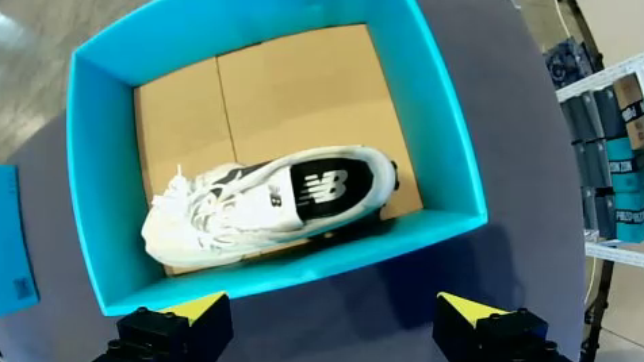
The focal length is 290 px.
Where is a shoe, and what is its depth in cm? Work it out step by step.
Position in the image: (236, 212)
Edge pixels: (263, 163), (275, 245)
Size in the image = √((275 − 263)² + (245 − 163)²) = 83 px
Actual size ≈ 7.2 cm
Distance = focal length × actual size ÷ size in the image = 290 × 7.2 ÷ 83 = 25.2 cm
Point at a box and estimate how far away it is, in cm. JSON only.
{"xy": [265, 0], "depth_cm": 26.0}
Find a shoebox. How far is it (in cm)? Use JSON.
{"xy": [232, 27], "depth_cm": 29.0}
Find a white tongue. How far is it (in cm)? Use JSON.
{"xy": [265, 207], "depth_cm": 23.6}
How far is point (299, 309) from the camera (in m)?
0.34
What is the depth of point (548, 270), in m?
0.36
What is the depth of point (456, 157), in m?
0.23
